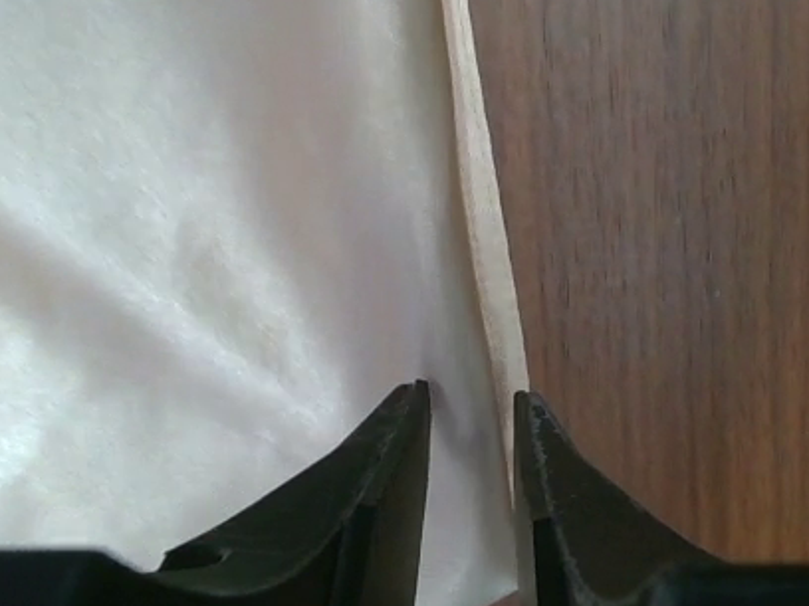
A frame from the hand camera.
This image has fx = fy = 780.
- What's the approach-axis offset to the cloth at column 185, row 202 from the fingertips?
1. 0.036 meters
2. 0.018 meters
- 1
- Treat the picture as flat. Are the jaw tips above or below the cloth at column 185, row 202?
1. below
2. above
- 1
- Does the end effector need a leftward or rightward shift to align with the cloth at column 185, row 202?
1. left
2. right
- 1
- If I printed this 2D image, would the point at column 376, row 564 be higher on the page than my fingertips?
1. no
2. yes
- 1
